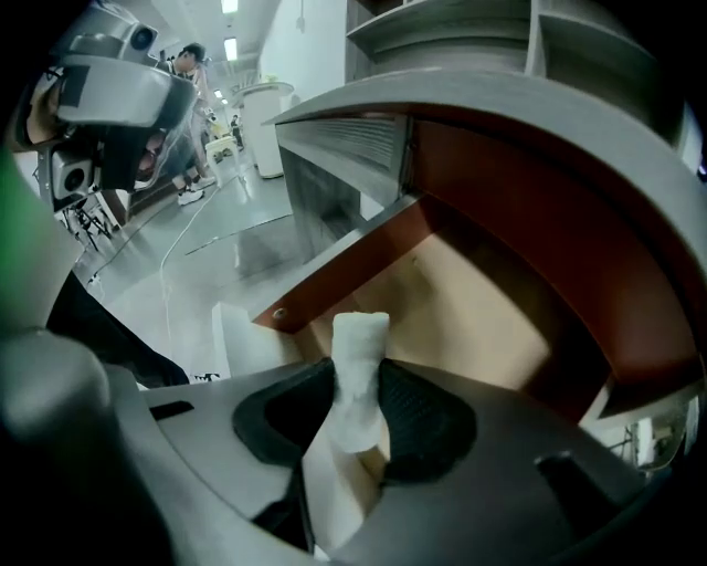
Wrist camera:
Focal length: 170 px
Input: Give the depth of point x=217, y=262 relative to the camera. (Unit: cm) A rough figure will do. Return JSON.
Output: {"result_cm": 72}
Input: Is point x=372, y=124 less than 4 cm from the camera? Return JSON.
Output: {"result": false}
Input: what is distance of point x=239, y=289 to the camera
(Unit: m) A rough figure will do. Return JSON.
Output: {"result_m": 0.82}
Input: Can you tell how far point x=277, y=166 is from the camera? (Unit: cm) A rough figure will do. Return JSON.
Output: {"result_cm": 116}
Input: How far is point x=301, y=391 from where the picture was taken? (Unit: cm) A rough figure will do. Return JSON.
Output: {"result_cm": 7}
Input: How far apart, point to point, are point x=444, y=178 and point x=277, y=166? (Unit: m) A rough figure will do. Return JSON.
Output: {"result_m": 1.56}
